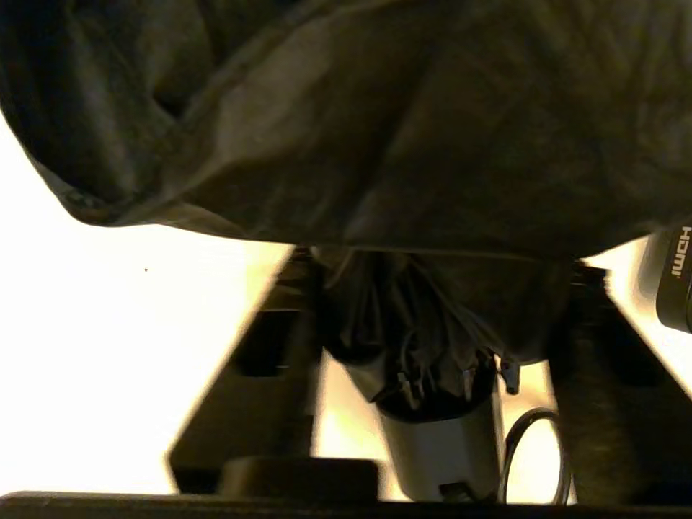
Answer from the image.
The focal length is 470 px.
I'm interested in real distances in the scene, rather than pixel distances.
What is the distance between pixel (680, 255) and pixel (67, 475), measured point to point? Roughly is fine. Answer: 260 mm.
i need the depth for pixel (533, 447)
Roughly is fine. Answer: 200 mm.
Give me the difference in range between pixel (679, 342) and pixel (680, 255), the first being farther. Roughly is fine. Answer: 43 mm.
